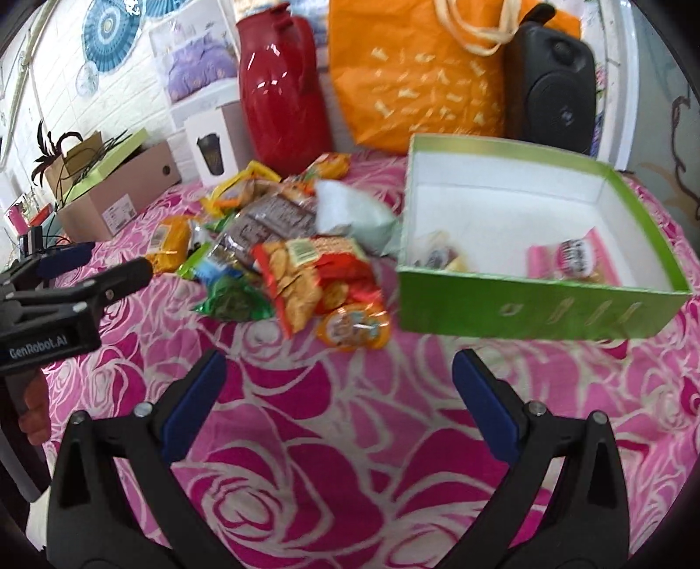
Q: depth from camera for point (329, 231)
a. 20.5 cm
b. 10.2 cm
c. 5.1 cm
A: a. 20.5 cm
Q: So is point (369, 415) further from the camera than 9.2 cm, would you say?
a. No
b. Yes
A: b. Yes
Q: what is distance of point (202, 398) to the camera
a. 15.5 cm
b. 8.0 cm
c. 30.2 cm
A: b. 8.0 cm
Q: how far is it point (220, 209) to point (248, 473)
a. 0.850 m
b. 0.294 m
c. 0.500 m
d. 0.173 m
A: b. 0.294 m
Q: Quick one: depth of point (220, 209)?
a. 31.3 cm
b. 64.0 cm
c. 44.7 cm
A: a. 31.3 cm
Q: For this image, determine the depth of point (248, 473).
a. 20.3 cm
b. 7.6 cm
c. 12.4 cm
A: c. 12.4 cm
